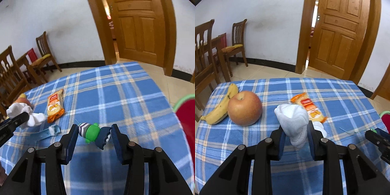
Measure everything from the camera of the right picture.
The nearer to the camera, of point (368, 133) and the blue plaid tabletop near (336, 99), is point (368, 133).
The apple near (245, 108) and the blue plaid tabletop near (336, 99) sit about 241 mm from each other.
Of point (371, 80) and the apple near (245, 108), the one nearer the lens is the apple near (245, 108).
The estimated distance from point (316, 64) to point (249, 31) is 1355 mm.
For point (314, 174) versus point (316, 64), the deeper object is point (316, 64).
